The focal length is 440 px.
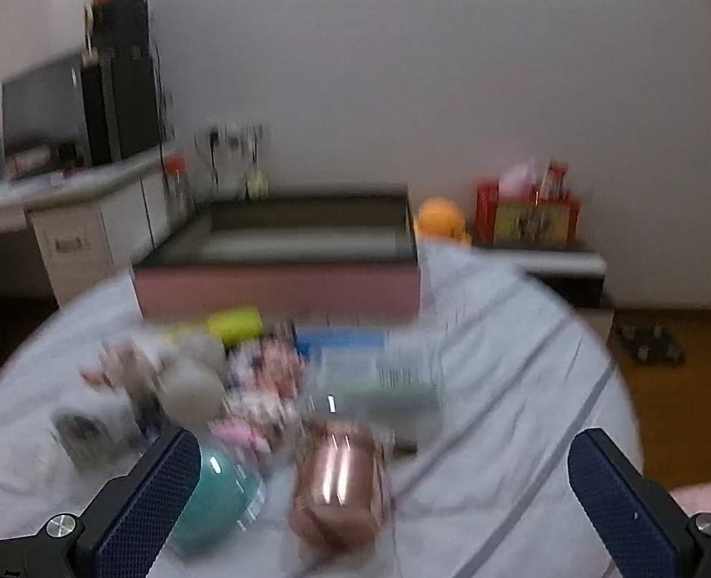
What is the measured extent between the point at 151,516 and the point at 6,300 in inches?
106.77

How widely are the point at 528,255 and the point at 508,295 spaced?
93.8cm

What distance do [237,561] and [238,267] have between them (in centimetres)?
26.1

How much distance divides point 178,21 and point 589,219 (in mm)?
1704

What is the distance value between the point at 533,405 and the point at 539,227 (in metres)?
1.171

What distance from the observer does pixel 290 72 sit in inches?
54.09

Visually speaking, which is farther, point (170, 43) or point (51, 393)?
point (170, 43)

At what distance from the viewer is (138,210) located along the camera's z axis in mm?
1283

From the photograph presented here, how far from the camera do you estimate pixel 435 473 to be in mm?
237

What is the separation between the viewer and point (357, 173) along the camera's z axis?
151.5 centimetres

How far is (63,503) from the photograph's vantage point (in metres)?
0.207

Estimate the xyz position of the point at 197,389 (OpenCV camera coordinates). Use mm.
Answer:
(-104, 65, 272)

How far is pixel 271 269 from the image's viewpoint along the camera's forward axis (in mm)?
390

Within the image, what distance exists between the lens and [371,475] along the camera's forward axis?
211mm

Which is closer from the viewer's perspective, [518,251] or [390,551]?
[390,551]

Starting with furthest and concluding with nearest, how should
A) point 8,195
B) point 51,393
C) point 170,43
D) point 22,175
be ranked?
point 22,175, point 170,43, point 8,195, point 51,393

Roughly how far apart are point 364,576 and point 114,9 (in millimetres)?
1561

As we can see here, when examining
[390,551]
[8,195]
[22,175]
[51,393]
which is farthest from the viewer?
[22,175]

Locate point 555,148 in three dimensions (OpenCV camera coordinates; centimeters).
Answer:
(70.5, -50.9, 140.5)

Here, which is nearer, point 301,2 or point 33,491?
point 33,491

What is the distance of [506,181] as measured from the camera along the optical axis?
1.343 m

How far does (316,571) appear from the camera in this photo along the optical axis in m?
0.183

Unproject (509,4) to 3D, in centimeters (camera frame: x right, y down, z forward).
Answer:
(50.1, -96.7, 119.7)
